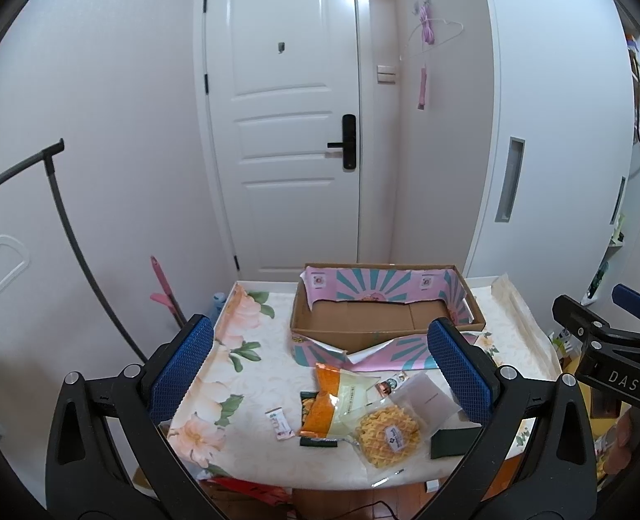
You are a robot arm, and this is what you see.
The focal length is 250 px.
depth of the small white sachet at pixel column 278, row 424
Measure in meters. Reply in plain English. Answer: From where the picture was taken, the small white sachet at pixel column 278, row 424 is about 0.328 meters away.
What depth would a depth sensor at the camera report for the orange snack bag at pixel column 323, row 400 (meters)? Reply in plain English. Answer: From the viewpoint of this photo, the orange snack bag at pixel column 323, row 400 is 0.320 meters away.
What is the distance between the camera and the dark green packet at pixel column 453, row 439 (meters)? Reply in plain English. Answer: The z-distance from the camera to the dark green packet at pixel column 453, row 439 is 0.271 meters.
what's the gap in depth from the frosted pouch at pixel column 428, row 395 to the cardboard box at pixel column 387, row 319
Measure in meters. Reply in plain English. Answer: Taking the frosted pouch at pixel column 428, row 395 as the reference, the cardboard box at pixel column 387, row 319 is farther away by 0.179 meters.
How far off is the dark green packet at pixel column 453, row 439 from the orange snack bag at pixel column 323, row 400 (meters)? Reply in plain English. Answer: The estimated distance from the dark green packet at pixel column 453, row 439 to the orange snack bag at pixel column 323, row 400 is 0.212 meters.
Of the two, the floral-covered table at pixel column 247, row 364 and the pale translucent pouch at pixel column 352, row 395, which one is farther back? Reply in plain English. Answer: Of the floral-covered table at pixel column 247, row 364 and the pale translucent pouch at pixel column 352, row 395, the more distant from the viewpoint is the floral-covered table.
